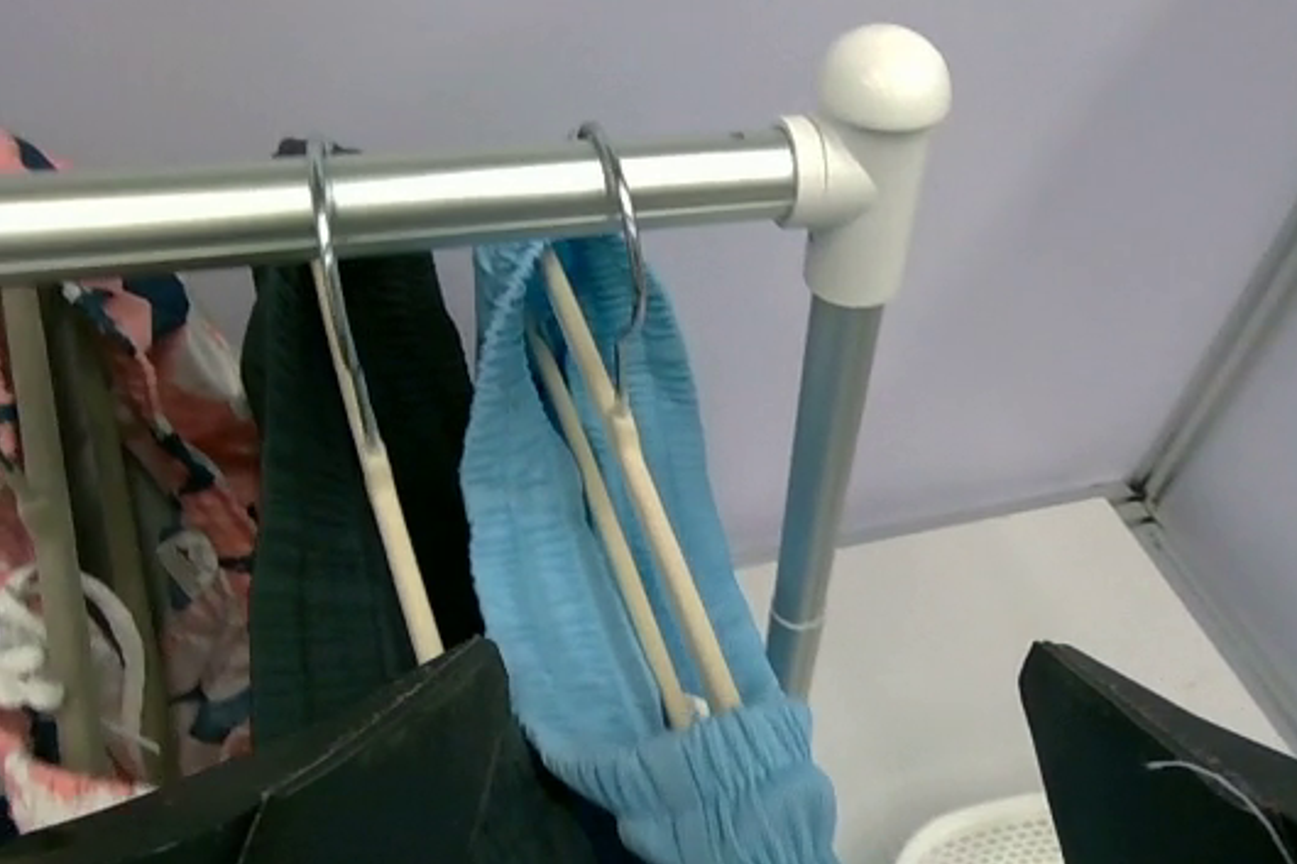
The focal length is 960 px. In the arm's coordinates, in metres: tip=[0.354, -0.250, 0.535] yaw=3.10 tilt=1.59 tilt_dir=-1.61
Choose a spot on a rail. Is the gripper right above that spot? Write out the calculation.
Rail: pixel (436, 199)
Going straight down, the gripper lands: below the image
Gap right in the image: about -0.070 m
Gap up in the image: about 0.089 m
Image right, in the arm's axes = (cos(yaw), sin(yaw)) = (cos(3.10), sin(3.10)) = (-0.999, 0.042)
Image up, in the arm's axes = (-sin(yaw), cos(yaw)) = (-0.042, -0.999)
Move = gap right * image right + gap up * image up = -0.070 * (-0.999, 0.042) + 0.089 * (-0.042, -0.999) = (0.066, -0.092) m
New position = tip + move = (0.354, -0.250) + (0.066, -0.092) = (0.420, -0.342) m
Distance to move = sqrt(0.066^2 + (-0.092)^2) = 0.113 m
Lined up (within 0.02 m)? 0.113 >= 0.02, so no
